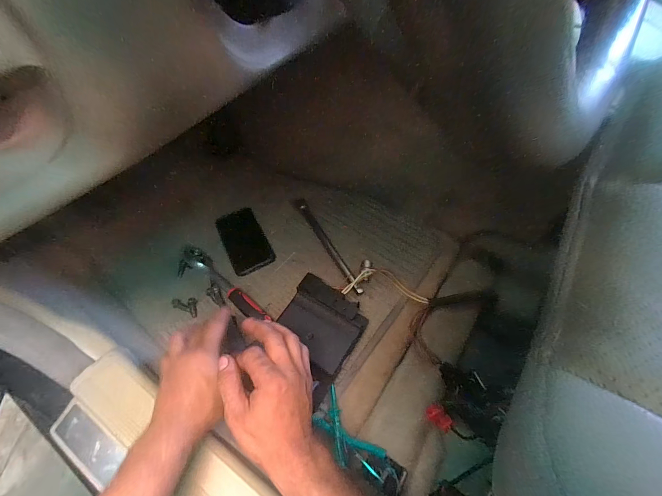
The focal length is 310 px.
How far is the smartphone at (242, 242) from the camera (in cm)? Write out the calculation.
Edges: (231, 212), (258, 269)
Physical span across the line of sight ≈ 12.8 cm
Span in pixels = √((258 − 231)² + (269 − 212)²) = 63 px
Depth = focal length × physical span ÷ span in pixels = 310 × 12.8 ÷ 63 = 63.0 cm
